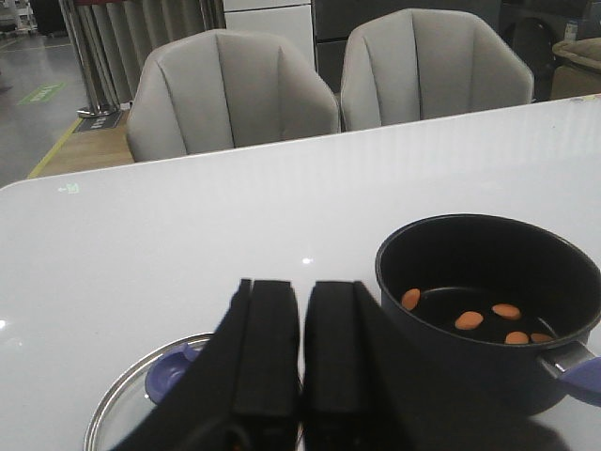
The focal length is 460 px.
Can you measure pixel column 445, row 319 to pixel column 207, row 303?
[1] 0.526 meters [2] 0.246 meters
[2]
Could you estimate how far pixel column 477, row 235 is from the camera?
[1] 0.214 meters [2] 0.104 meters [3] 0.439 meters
[3]
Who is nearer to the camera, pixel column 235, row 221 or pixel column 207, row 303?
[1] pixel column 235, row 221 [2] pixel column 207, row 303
[2]
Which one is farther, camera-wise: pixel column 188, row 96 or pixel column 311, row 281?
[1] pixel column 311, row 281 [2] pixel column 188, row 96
[2]
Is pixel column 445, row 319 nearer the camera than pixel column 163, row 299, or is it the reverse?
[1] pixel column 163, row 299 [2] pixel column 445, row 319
[2]
